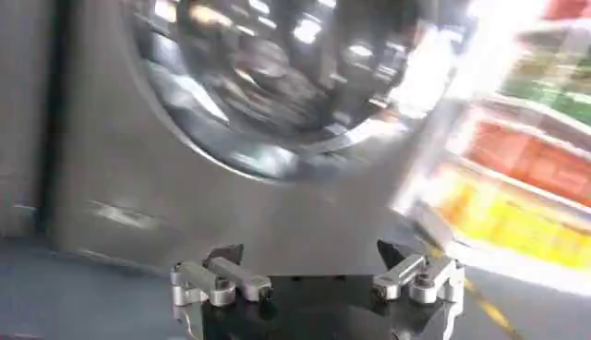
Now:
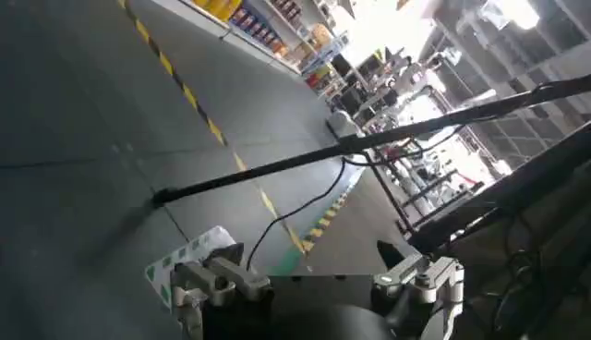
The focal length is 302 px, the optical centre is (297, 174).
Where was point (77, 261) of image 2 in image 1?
out of view
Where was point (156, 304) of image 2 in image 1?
out of view
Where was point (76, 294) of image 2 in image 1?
out of view
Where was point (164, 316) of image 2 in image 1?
out of view
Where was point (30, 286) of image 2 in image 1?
out of view
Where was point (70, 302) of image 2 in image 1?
out of view
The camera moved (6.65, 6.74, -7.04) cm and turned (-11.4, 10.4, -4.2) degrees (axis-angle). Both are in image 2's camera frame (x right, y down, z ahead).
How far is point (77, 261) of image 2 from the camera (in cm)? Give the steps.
Same point in image 1: out of view, so can't triangulate
Estimated depth ≈ 47.3 cm
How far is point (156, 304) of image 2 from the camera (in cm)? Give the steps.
Same point in image 1: out of view, so can't triangulate
Estimated depth ≈ 53.0 cm
